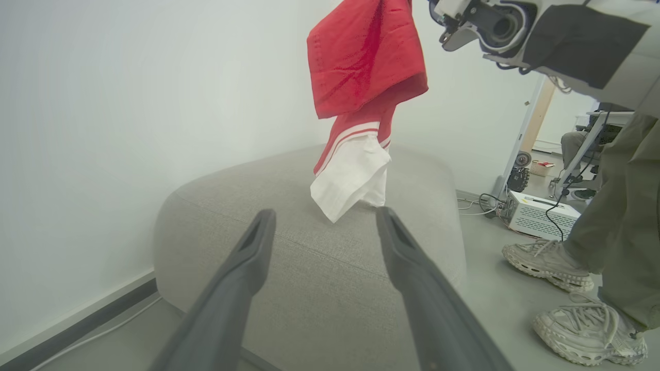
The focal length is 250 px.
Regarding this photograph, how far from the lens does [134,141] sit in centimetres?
50.9

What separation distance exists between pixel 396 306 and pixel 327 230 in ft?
0.46

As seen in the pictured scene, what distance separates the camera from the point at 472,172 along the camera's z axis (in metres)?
1.51

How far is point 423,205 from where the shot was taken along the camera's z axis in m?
0.48

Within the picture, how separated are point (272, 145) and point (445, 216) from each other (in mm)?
693

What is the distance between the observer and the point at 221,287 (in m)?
0.07

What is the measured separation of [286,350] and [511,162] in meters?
1.54

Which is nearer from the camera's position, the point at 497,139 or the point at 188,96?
the point at 188,96

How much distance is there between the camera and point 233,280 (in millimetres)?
75

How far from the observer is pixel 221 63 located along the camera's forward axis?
0.63 meters

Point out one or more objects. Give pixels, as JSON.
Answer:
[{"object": "person", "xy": [619, 216]}]

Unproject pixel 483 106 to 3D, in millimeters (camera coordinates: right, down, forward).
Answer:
(840, -502, 1373)

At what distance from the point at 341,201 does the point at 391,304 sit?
15.1 centimetres

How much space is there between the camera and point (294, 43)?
0.84 meters

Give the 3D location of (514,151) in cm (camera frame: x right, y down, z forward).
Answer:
(101.8, -25.1, 137.5)

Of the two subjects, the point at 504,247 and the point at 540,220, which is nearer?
the point at 504,247

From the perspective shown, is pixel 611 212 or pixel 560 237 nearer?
pixel 611 212

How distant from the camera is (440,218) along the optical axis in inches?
18.16
